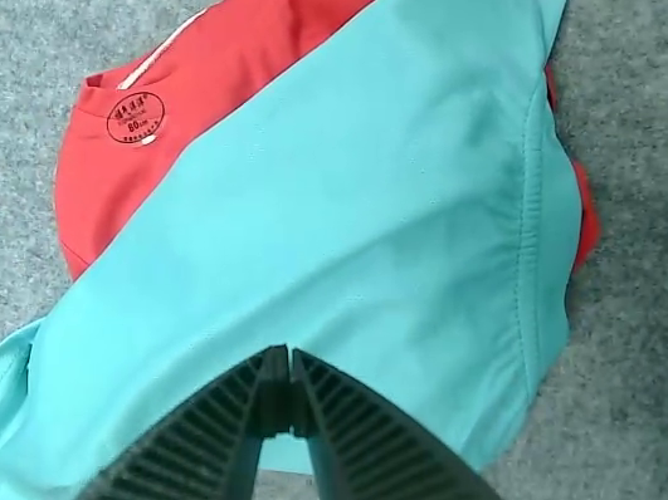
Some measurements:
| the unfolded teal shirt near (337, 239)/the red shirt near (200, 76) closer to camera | the unfolded teal shirt |
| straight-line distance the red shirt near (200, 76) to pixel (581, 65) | 17.2 cm |
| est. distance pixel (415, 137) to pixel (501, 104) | 3.8 cm |
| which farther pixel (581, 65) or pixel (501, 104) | pixel (581, 65) |
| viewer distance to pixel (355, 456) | 9.2 cm |
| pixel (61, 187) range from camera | 28.0 cm |
